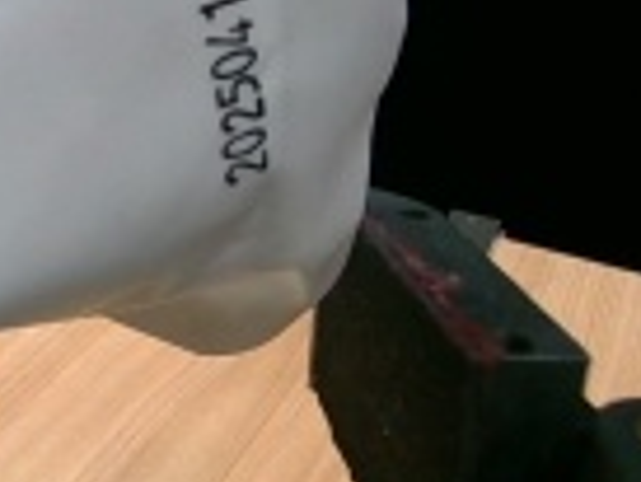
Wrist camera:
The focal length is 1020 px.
How far does the point at <105, 58> lie from the point of view of this shot in centimetres? 6.3 centimetres
Give me the depth of the point at <100, 2>. (in centimetres) 6.2 centimetres
When you look at this photo, can you tell me which of the two, the point at <404, 414> or the point at <147, 21>, is positioned farther away from the camera that took it? the point at <404, 414>
